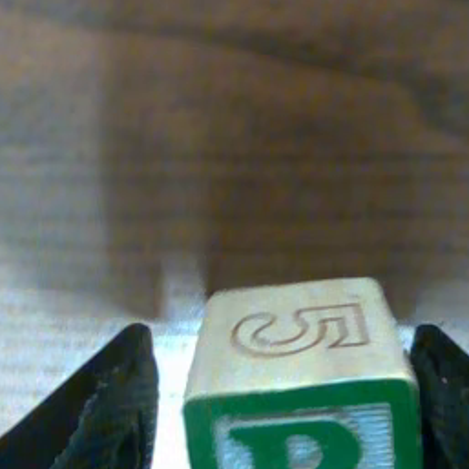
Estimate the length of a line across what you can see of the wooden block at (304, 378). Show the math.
Real span ≈ 2.8 cm
Edges: (190, 378), (413, 378)
Span in the image = 413 - 190 = 223 px
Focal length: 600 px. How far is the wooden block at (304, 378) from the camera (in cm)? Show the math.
Depth = focal length × real span / span in the image = 600 × 2.8 / 223 = 7.5 cm
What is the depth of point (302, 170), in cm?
9.9
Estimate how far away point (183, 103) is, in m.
0.097
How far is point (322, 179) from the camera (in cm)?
9.9
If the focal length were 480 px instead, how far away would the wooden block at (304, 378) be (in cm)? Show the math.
Depth = focal length × real span / span in the image = 480 × 2.8 / 223 = 6.0 cm
